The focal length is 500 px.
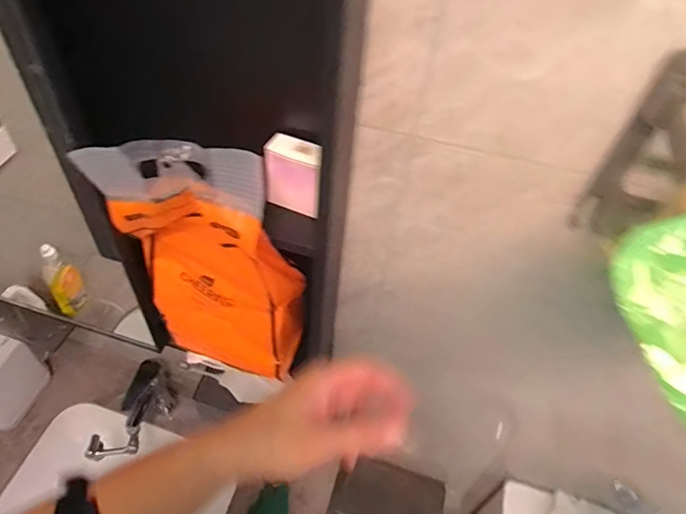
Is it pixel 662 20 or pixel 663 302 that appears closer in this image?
pixel 663 302

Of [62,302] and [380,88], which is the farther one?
[62,302]

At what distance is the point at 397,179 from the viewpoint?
0.505m

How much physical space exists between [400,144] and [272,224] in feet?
0.521

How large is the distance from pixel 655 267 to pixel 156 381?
2.962 ft

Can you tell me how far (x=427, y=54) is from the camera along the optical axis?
403 mm

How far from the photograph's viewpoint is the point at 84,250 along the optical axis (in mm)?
1251

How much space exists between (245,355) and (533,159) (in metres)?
0.442

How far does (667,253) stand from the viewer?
0.264 m

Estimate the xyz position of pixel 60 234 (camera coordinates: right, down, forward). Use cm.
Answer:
(-68.0, -5.5, 116.0)

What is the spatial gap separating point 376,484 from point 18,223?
0.954 meters

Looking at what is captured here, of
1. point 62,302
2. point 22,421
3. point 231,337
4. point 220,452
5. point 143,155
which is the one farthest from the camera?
point 62,302

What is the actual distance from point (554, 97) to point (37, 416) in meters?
1.131

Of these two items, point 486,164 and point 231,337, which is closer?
point 486,164

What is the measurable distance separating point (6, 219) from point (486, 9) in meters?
1.025

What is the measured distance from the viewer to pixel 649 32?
0.354 meters

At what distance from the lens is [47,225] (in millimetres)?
1122

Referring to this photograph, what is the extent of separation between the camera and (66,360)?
107.0 cm

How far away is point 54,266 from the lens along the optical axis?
3.590 ft

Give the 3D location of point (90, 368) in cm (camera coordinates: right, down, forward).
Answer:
(-56.2, 24.7, 108.1)

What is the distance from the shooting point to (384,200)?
1.737 ft

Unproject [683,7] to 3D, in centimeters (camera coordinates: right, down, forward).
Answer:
(22.0, -16.3, 33.8)

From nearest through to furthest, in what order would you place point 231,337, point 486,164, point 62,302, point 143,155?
1. point 143,155
2. point 486,164
3. point 231,337
4. point 62,302
